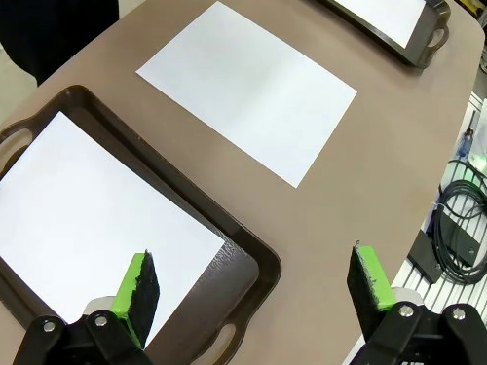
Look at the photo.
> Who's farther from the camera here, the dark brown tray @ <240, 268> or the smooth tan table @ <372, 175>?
smooth tan table
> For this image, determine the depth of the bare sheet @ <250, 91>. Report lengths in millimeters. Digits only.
538
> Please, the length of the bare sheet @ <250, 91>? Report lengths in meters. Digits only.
0.296
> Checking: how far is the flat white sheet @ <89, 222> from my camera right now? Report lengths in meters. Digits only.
0.418
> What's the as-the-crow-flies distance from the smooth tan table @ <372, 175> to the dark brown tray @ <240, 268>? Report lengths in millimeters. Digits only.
248
